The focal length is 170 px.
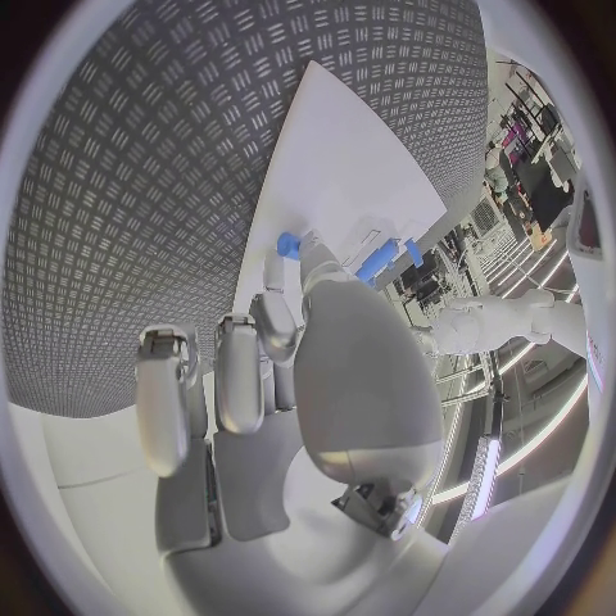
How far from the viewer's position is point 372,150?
94 mm

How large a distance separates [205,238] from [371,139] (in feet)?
0.382

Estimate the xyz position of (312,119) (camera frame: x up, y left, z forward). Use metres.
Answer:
(0.073, -0.005, 0.066)

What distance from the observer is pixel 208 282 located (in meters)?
0.130

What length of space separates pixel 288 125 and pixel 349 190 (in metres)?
0.069

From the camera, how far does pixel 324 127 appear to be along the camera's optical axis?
0.233ft

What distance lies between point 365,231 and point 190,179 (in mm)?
168

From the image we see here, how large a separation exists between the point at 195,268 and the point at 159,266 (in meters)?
0.026

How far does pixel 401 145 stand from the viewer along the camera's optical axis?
3.80 inches

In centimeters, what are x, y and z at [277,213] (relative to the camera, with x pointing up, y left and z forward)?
(5.0, 1.6, 10.8)

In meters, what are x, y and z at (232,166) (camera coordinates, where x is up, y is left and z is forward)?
(0.054, 0.034, 0.069)

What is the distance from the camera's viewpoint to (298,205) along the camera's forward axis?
0.361 feet

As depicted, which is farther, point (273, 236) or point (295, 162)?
point (273, 236)

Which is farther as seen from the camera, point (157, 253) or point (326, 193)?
point (326, 193)

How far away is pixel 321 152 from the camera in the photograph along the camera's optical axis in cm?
8.3

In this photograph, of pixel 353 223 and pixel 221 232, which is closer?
pixel 221 232

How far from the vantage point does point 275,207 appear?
0.102 meters

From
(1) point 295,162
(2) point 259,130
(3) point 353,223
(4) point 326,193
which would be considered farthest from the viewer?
(3) point 353,223

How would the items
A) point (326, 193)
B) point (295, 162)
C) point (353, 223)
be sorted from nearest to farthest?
1. point (295, 162)
2. point (326, 193)
3. point (353, 223)

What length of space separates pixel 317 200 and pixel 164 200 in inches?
3.73

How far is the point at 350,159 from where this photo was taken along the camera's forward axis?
0.312 ft

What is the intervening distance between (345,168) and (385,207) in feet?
0.272

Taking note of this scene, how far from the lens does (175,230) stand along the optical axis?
0.078 meters
